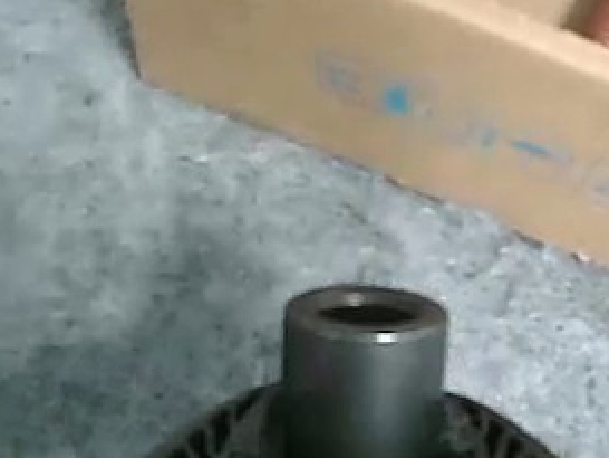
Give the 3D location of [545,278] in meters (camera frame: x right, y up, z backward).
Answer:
(0.042, -0.009, -0.172)

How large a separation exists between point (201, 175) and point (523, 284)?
2.31 inches

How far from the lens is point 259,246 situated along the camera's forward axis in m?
0.171

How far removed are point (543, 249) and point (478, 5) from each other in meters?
0.056

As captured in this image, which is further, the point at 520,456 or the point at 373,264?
the point at 373,264

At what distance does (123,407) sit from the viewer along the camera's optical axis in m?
0.159

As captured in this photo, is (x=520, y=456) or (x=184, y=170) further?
(x=184, y=170)

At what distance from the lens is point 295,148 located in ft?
0.587

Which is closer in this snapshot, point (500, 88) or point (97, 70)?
point (500, 88)

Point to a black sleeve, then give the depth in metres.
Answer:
[358, 441], 0.112 metres

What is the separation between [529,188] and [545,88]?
28 mm

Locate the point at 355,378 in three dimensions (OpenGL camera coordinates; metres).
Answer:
(0.006, -0.016, -0.110)

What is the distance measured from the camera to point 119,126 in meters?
0.179

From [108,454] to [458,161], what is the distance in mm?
71

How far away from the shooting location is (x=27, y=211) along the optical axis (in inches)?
6.73

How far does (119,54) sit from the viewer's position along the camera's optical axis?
18.5 cm

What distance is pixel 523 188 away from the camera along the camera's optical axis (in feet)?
0.533

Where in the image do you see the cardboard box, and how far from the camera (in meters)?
(565, 170), 0.153 meters

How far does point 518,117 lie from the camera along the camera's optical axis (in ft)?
0.478
